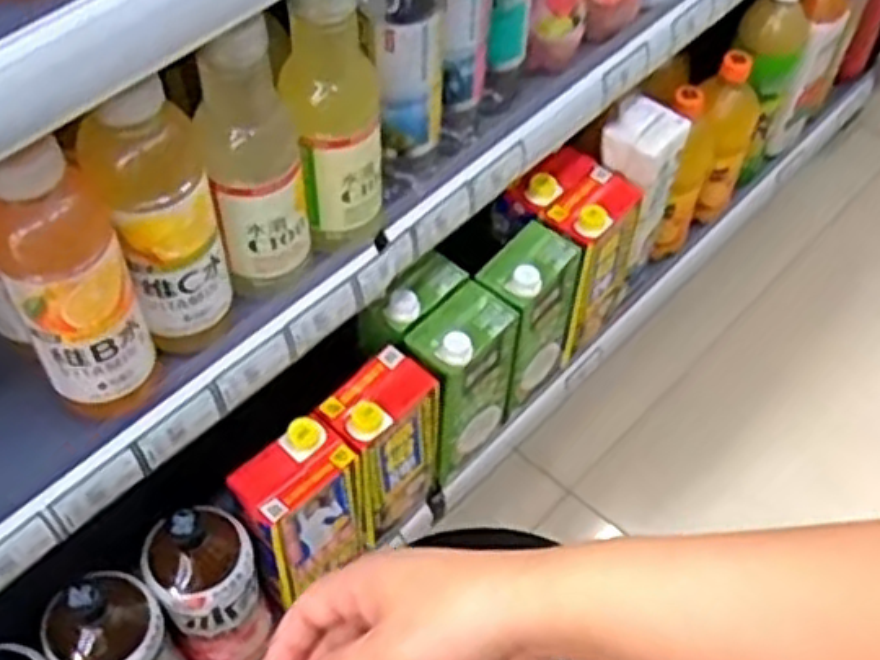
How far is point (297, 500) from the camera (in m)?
0.813
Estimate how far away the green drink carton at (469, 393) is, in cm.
92.4
